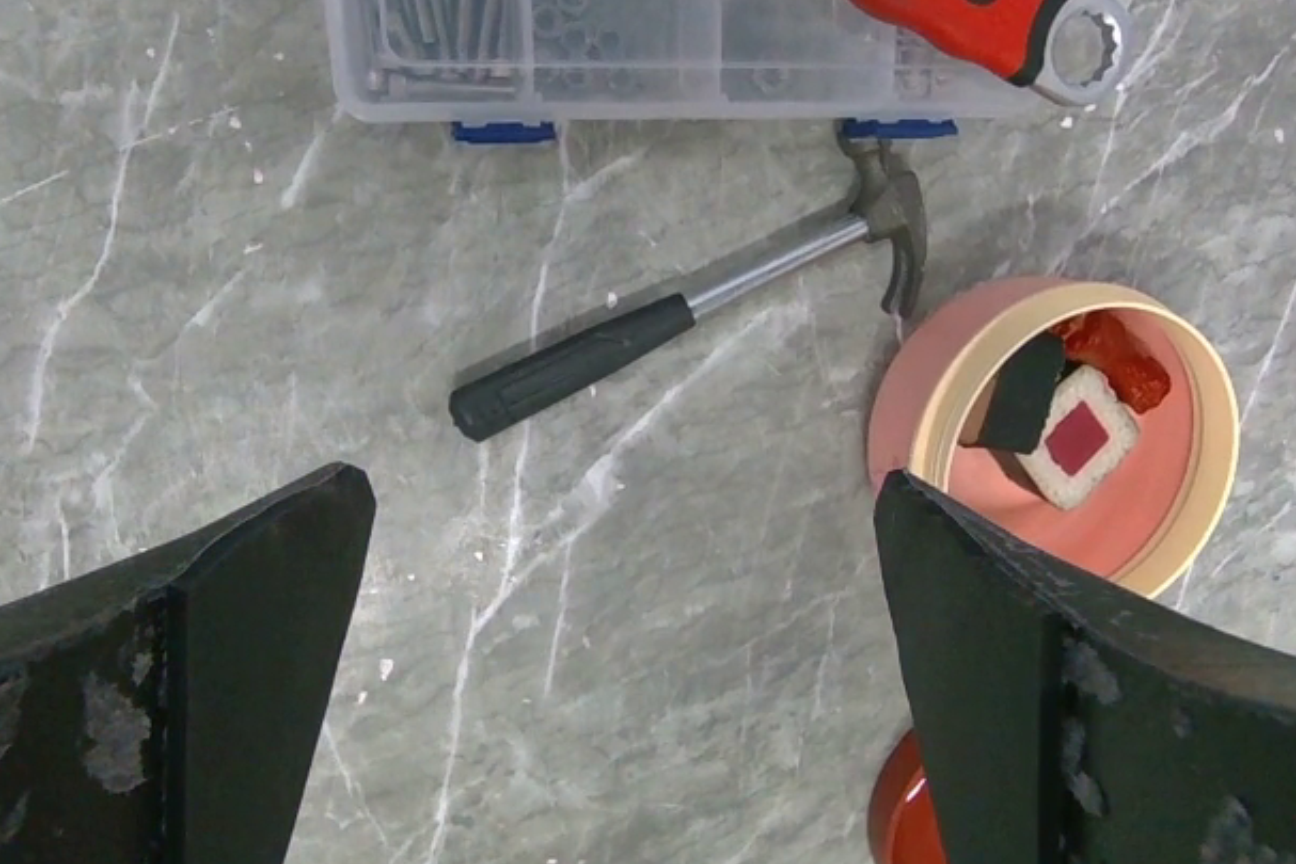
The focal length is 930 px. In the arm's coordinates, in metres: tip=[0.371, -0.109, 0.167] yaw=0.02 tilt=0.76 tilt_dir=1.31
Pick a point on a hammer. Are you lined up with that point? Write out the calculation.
Hammer: pixel (562, 370)
Spot straight below the gripper: (520, 357)
Error right in the picture ≈ 0.013 m
Error up in the picture ≈ -0.004 m
Picture right, in the arm's axes = (cos(yaw), sin(yaw)) = (cos(0.02), sin(0.02)) = (1.000, 0.020)
Picture up, in the arm's axes = (-sin(yaw), cos(yaw)) = (-0.020, 1.000)
Move = error right × picture right + error up × picture up = 0.013 × (1.000, 0.020) + (-0.004) × (-0.020, 1.000) = (0.013, -0.004) m
Target = tip + move = (0.371, -0.109) + (0.013, -0.004) = (0.384, -0.113) m
Distance to move = √(0.013² + (-0.004)²) = 0.014 m
Lined up (within 0.02 m)? 0.014 < 0.02, so yes
